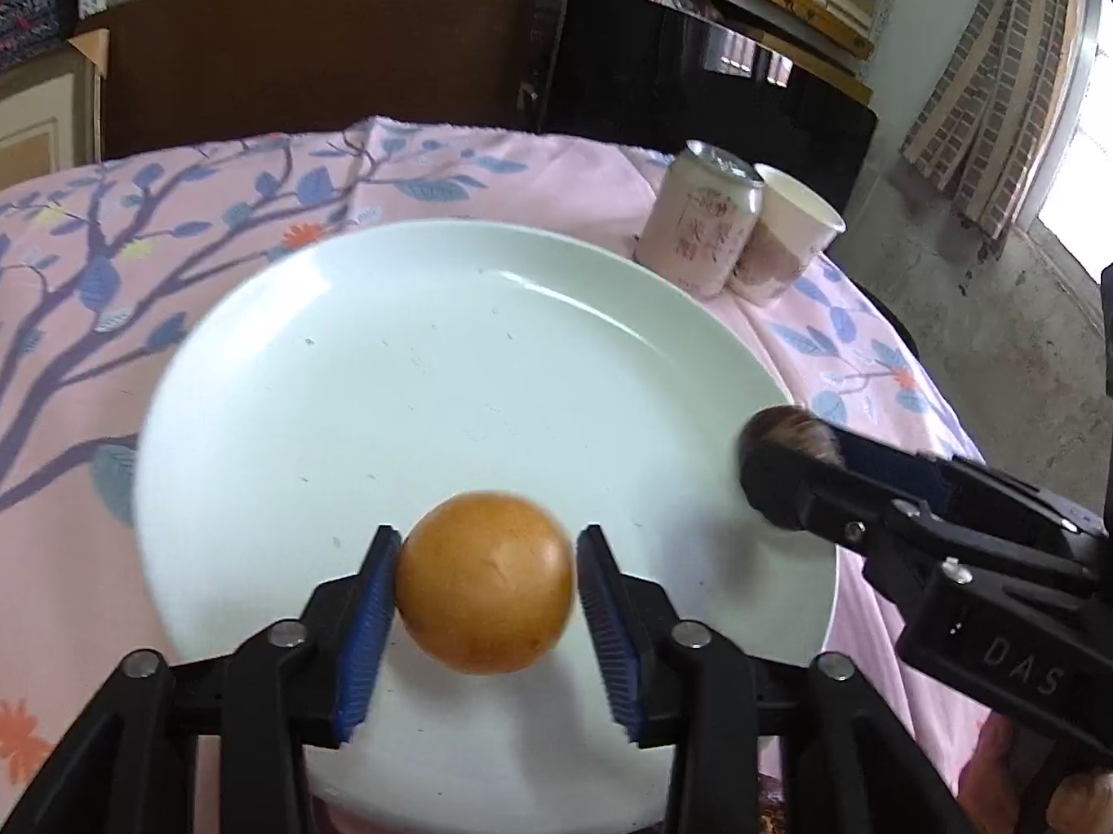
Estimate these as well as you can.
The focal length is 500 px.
**The tan fruit located at 484,576 or the white plate: which one is nearer the camera?**
the tan fruit

**How wide do my fingers need to spread to hold the tan fruit located at 484,576?**
1.5 inches

